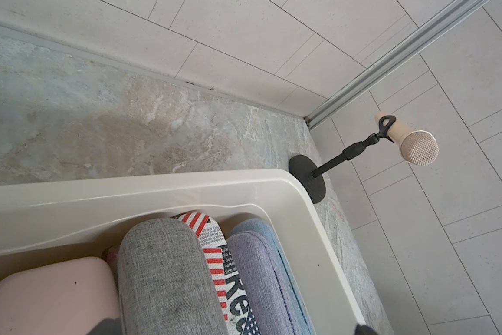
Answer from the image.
the pink case located at (42, 309) sideways distance from gripper: 11.0 centimeters left
depth at the pink case located at (42, 309): 16.2 centimeters
